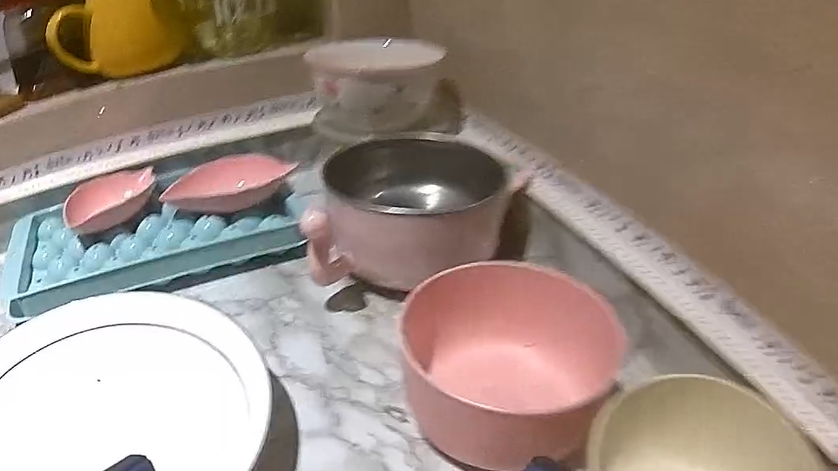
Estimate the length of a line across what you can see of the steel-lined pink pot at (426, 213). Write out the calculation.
True span ~ 11.1 cm
Opposite edges: (325, 206), (502, 220)
Apparent span = sqrt((502 - 325)**2 + (220 - 206)**2) = 178 px
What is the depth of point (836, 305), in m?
0.198
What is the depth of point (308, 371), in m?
0.345
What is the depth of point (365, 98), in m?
0.417
